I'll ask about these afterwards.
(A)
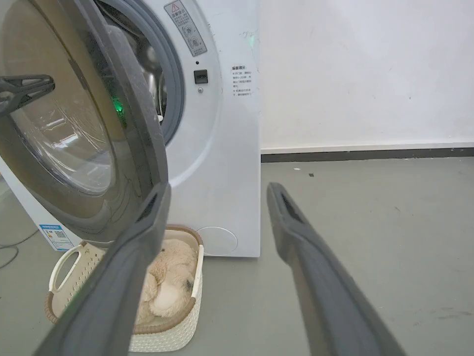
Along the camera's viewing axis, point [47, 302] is 415 millimeters out.
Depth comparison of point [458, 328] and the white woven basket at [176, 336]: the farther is point [458, 328].
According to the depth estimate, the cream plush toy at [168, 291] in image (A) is 463 millimeters from the camera.
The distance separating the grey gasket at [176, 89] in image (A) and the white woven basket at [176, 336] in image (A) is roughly 446 millimeters.
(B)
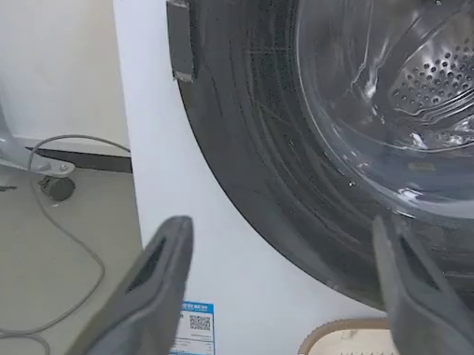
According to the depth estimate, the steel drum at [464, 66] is 425 millimeters from the camera.
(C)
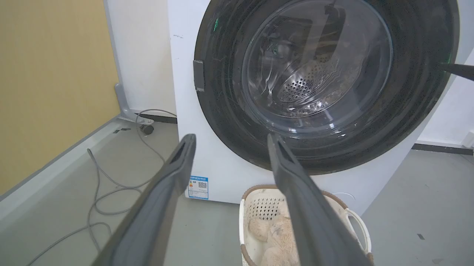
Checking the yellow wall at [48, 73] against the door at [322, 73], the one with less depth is the door.
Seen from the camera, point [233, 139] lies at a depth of 445 millimeters.
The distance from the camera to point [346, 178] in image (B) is 452 millimeters.
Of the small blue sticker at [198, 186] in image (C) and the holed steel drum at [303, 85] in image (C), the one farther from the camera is the small blue sticker.
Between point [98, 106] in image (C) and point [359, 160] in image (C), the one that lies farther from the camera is point [98, 106] in image (C).
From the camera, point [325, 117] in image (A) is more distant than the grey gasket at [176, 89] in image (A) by 527 millimeters.
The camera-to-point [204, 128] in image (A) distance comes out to 453 millimeters.
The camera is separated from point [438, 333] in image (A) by 508 millimeters.
